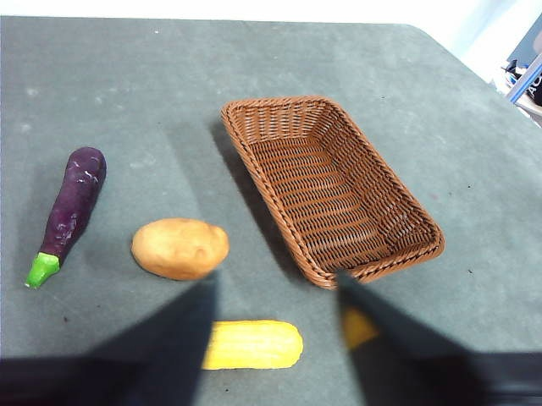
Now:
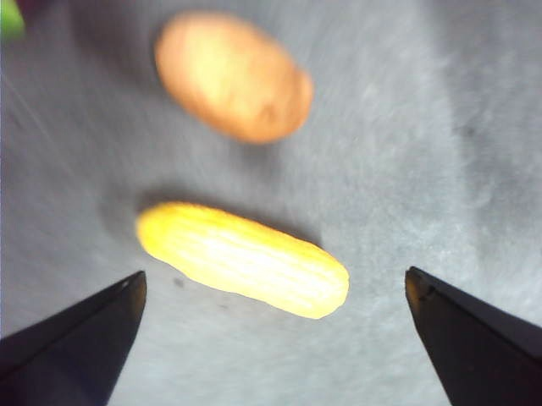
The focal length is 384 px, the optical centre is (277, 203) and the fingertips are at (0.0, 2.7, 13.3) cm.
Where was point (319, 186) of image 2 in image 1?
[264, 289]
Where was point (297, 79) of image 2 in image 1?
[212, 229]
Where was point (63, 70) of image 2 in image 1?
[84, 281]
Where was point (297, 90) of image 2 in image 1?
[214, 234]
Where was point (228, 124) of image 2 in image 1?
[180, 267]
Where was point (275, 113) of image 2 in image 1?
[205, 250]
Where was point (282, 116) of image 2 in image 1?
[210, 250]
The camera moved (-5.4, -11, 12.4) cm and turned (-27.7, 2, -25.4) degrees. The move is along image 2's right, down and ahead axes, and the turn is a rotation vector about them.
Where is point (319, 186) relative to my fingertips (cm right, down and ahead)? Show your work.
In image 1: (264, 289)
Lens distortion: small
Without the rotation = (264, 289) rotated by (27.7, -2, 25.4) degrees = (256, 88)
Disparity in y = 88 - 186 = -98 px
Pixels from centre = 88 - 203 = -115 px
Depth = (focal length × move down - pixels from centre × move ahead) / disparity = (384 × (-11) - (-115) × 12.4) / (-98) = (-4224 - (-1426)) / (-98) = -2798 / (-98) = 28.6 cm
Right of the camera = (x - centre x) × depth / focal length = (319 - 277) × 28.6 / 384 = 3.1 cm
Down from the camera = (y - centre y) × depth / focal length = (186 - 203) × 28.6 / 384 = -1.3 cm
From the fingertips = (right, down, depth) - fingertips = (3.1, -1.3, 28.6) - (0.0, 2.7, 13.3) = (3.1, -4.0, 15.3) cm
Is that point where the fingertips would close? no
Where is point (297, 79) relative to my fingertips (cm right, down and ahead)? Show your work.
In image 1: (212, 229)
Lens distortion: small
Without the rotation = (212, 229) rotated by (27.7, -2, 25.4) degrees = (229, 0)
Disparity in y = 0 - 79 = -79 px
Pixels from centre = 0 - 203 = -203 px
Depth = (focal length × move down - pixels from centre × move ahead) / disparity = (384 × (-11) - (-203) × 12.4) / (-79) = (-4224 - (-2517.2)) / (-79) = -1706.8 / (-79) = 21.6 cm
Right of the camera = (x - centre x) × depth / focal length = (297 - 277) × 21.6 / 384 = 1.1 cm
Down from the camera = (y - centre y) × depth / focal length = (79 - 203) × 21.6 / 384 = -7.0 cm
From the fingertips = (right, down, depth) - fingertips = (1.1, -7.0, 21.6) - (0.0, 2.7, 13.3) = (1.1, -9.7, 8.3) cm
Is that point where the fingertips would close? no
